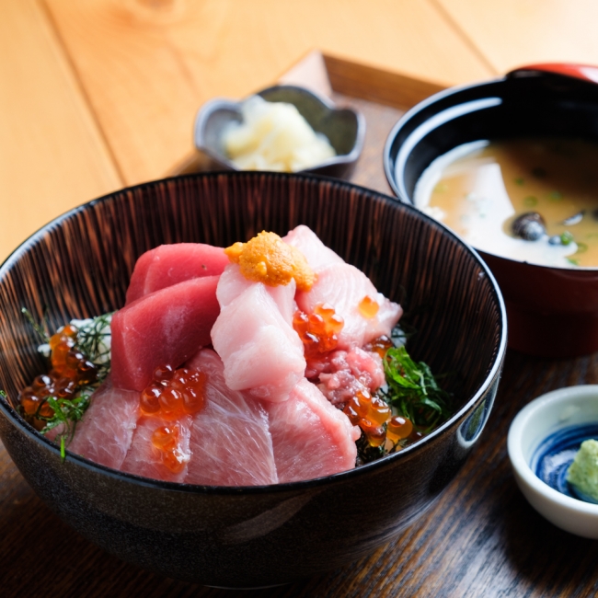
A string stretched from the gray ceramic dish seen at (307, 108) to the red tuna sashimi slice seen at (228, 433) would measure 30 cm.
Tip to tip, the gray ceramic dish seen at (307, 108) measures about 9 cm.
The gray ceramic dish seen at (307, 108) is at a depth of 63 cm.
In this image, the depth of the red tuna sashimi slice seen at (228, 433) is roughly 38 cm.
